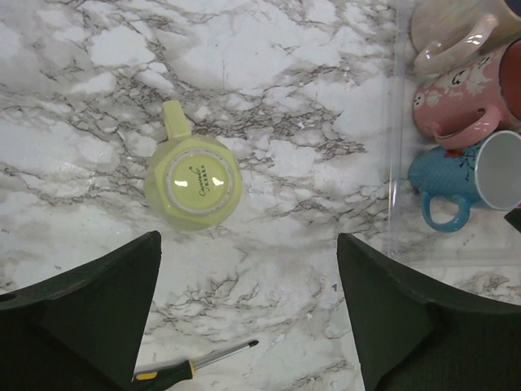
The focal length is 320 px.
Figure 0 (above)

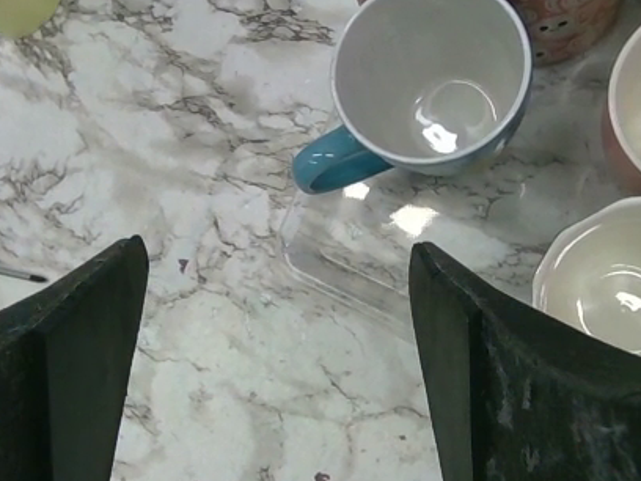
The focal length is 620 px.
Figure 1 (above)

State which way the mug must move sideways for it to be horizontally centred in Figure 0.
Left
